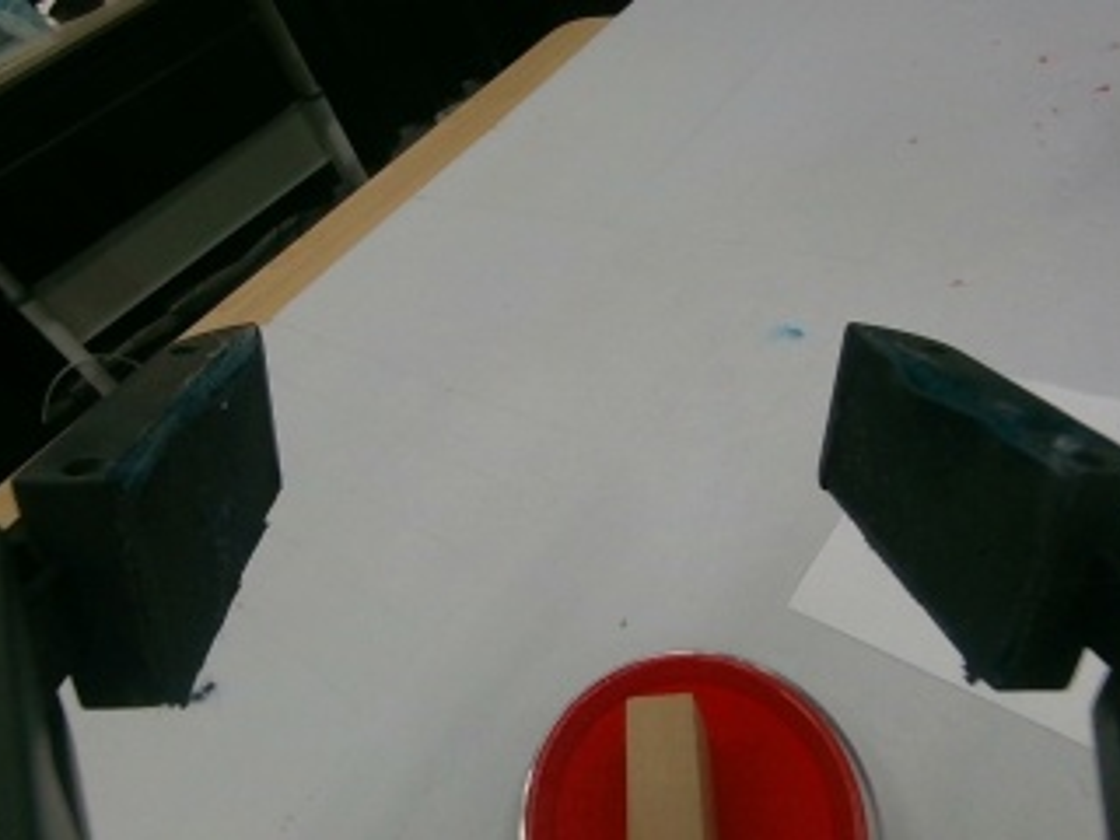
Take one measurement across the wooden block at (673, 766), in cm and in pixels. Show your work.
Actual size ~ 1.6 cm
Edges: (628, 766), (708, 766)
Size in pixels = 708 - 628 = 80 px
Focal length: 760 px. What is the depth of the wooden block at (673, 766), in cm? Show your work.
Depth = focal length * actual size / size in pixels = 760 * 1.6 / 80 = 15.2 cm
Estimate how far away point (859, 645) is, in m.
0.20
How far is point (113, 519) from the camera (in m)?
0.07
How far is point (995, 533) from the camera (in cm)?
7.7
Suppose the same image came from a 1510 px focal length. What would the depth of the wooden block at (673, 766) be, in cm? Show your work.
Depth = focal length * actual size / size in pixels = 1510 * 1.6 / 80 = 30.2 cm
